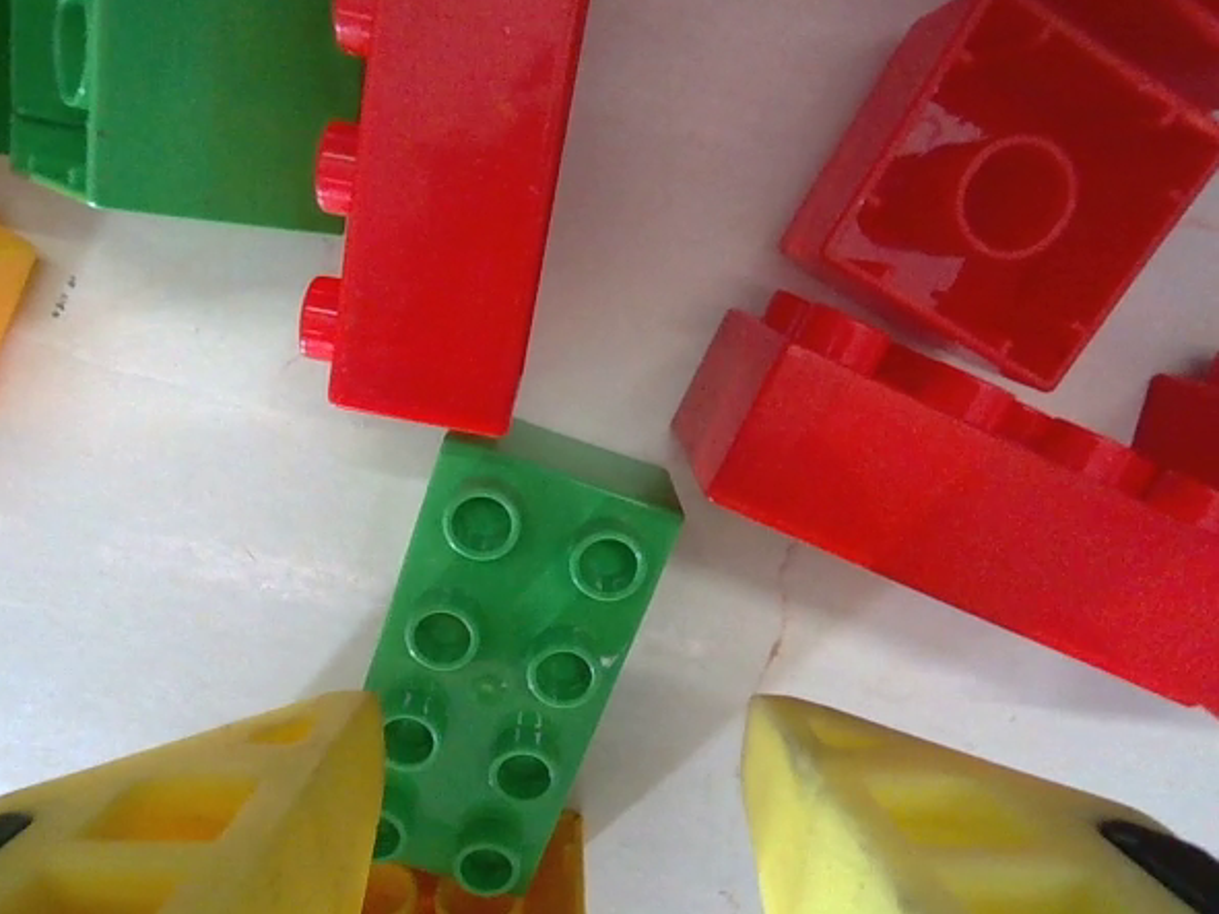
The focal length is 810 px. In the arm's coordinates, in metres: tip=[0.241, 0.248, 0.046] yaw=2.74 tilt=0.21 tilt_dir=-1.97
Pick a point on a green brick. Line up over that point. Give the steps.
Green brick: pixel (518, 650)
Where the gripper would land: (566, 689)
Gap right in the image ≈ -0.006 m
Gap up in the image ≈ 0.004 m
Image right, in the arm's axes = (cos(yaw), sin(yaw)) = (cos(2.74), sin(2.74)) = (-0.920, 0.391)
Image up, in the arm's axes = (-sin(yaw), cos(yaw)) = (-0.391, -0.920)
Move = gap right × image right + gap up × image up = -0.006 × (-0.920, 0.391) + 0.004 × (-0.391, -0.920) = (0.004, -0.006) m
New position = tip + move = (0.241, 0.248) + (0.004, -0.006) = (0.245, 0.242) m
Length of the move = √(0.004² + (-0.006)²) = 0.007 m
Lined up before moving (within 0.02 m)? 0.007 < 0.02, so yes
